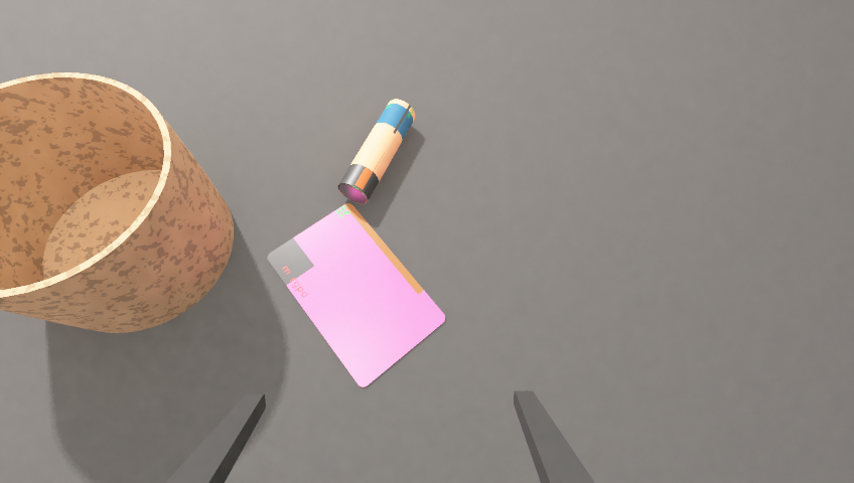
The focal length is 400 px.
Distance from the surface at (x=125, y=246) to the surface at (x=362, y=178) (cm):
10.9
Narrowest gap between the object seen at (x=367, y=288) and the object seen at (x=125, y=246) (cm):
1.9
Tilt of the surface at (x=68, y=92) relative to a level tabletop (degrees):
90
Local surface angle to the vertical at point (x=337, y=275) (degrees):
90
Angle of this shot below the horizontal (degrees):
67
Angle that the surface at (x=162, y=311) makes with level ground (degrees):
88
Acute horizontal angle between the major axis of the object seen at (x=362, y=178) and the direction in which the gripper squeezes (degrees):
66
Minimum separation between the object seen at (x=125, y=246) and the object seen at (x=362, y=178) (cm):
5.9
